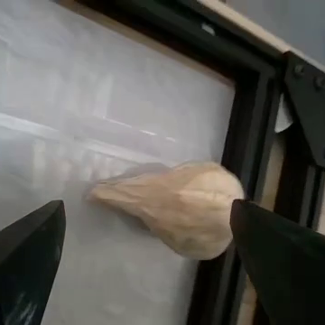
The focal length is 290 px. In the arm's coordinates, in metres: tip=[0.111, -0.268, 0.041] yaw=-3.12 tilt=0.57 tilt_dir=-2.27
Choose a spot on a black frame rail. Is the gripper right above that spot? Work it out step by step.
Black frame rail: pixel (253, 135)
Where the gripper would land: (135, 213)
Gap right in the picture ≈ 0.077 m
Gap up in the picture ≈ 0.038 m
Picture right, in the arm's axes = (cos(yaw), sin(yaw)) = (cos(-3.12), sin(-3.12)) = (-1.000, -0.022)
Picture up, in the arm's axes = (-sin(yaw), cos(yaw)) = (0.022, -1.000)
Move = gap right × picture right + gap up × picture up = 0.077 × (-1.000, -0.022) + 0.038 × (0.022, -1.000) = (-0.076, -0.040) m
Target = tip + move = (0.111, -0.268) + (-0.076, -0.040) = (0.035, -0.308) m
Length of the move = √((-0.076)² + (-0.040)²) = 0.086 m
Lined up (within 0.02 m)? 0.086 ≥ 0.02, so no
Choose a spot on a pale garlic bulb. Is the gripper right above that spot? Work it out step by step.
Pale garlic bulb: pixel (185, 209)
Where the gripper would land: (135, 213)
Gap right in the picture ≈ 0.014 m
Gap up in the picture ≈ 0.002 m
Picture right, in the arm's axes = (cos(yaw), sin(yaw)) = (cos(-3.12), sin(-3.12)) = (-1.000, -0.022)
Picture up, in the arm's axes = (-sin(yaw), cos(yaw)) = (0.022, -1.000)
Move = gap right × picture right + gap up × picture up = 0.014 × (-1.000, -0.022) + 0.002 × (0.022, -1.000) = (-0.014, -0.002) m
Target = tip + move = (0.111, -0.268) + (-0.014, -0.002) = (0.097, -0.270) m
Length of the move = √((-0.014)² + (-0.002)²) = 0.014 m
Lined up (within 0.02 m)? 0.014 < 0.02, so yes
